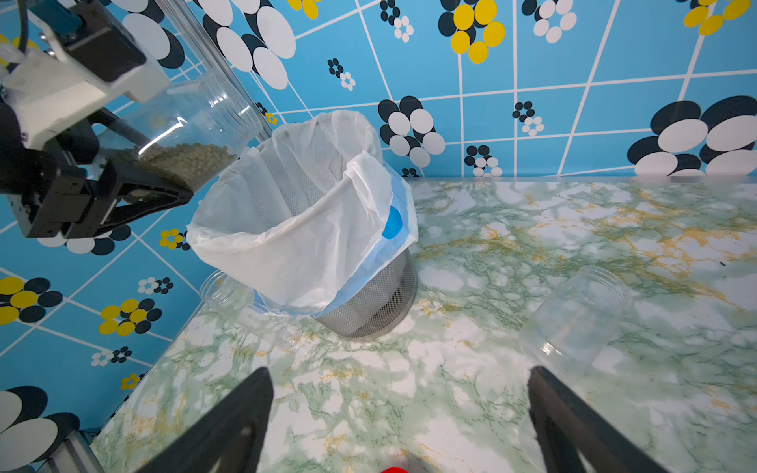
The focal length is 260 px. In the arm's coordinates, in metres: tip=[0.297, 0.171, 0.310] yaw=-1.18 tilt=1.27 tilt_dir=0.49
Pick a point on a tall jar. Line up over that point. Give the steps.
Tall jar: pixel (198, 123)
Going straight down, the gripper lands: below the picture
Offset right in the picture: about -0.167 m
Offset up in the picture: about 0.193 m
Picture right, in the arm's axes = (cos(yaw), sin(yaw)) = (cos(-1.18), sin(-1.18)) = (0.381, -0.925)
Picture up, in the arm's axes = (-sin(yaw), cos(yaw)) = (0.925, 0.381)
Move = offset right * picture right + offset up * picture up = -0.167 * (0.381, -0.925) + 0.193 * (0.925, 0.381) = (0.115, 0.228) m
New position = tip + move = (0.297, 0.171) + (0.115, 0.228) = (0.412, 0.399) m
Length of the move = sqrt(0.115^2 + 0.228^2) = 0.255 m
Already lined up (within 0.02 m)? 0.255 >= 0.02, so no
